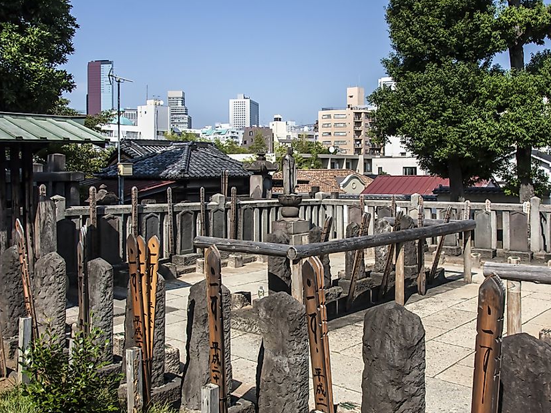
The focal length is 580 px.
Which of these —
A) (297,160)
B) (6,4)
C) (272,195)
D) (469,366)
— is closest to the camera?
(469,366)

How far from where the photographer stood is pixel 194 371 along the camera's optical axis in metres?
4.98

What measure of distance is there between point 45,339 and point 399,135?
1822 cm

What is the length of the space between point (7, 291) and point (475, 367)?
538 cm

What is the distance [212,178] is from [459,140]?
10.1 meters

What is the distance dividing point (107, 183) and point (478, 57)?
15779 mm

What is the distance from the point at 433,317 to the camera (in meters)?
9.39

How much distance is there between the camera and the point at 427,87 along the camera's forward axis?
65.4 ft

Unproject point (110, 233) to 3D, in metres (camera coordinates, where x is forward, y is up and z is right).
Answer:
(12.53, -0.58, -3.46)

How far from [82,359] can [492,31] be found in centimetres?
1813

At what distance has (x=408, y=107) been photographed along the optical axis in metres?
20.7

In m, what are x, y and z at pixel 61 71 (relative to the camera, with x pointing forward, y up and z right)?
(14.65, 3.28, -5.19)

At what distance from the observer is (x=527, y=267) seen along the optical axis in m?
6.05

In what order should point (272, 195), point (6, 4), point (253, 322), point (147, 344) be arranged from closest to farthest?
point (147, 344), point (253, 322), point (6, 4), point (272, 195)

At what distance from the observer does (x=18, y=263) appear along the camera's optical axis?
264 inches

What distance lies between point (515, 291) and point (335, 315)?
414cm

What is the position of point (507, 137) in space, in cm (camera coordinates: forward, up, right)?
(1855, 225, 752)

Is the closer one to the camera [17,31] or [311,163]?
[17,31]

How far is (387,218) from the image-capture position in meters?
11.4

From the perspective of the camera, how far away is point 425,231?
32.5 feet

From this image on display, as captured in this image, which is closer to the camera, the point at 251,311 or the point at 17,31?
the point at 251,311

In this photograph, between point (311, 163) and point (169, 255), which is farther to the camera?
point (311, 163)

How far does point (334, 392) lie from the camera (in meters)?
6.28
